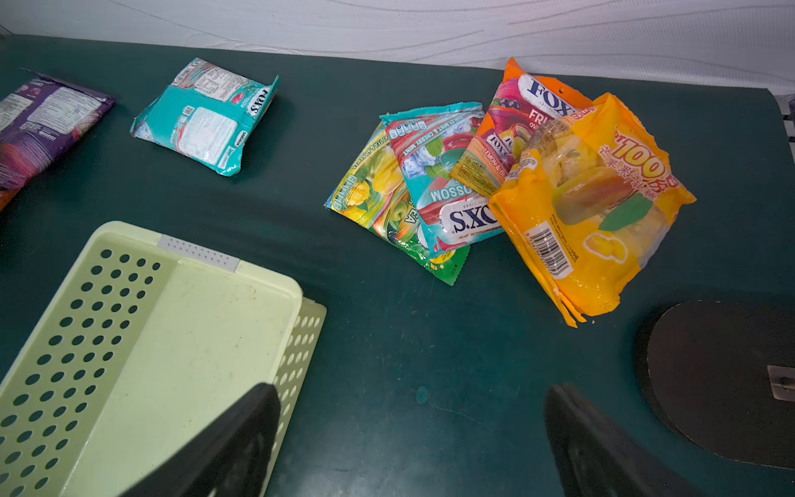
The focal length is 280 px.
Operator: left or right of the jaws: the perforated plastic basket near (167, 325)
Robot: Left
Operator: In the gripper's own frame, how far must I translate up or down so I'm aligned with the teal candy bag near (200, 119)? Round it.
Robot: 6 cm up
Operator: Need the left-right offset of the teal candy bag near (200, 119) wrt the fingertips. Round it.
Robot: 26 cm left
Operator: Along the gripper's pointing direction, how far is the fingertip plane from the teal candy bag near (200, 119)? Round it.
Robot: Roughly 31 cm
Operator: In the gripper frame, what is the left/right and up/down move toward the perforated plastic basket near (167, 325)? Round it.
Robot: 26 cm left / 12 cm down
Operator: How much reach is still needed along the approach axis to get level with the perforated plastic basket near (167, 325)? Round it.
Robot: Roughly 17 cm
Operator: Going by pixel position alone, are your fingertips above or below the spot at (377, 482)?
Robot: Above
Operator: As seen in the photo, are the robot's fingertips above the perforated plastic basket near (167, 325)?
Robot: No
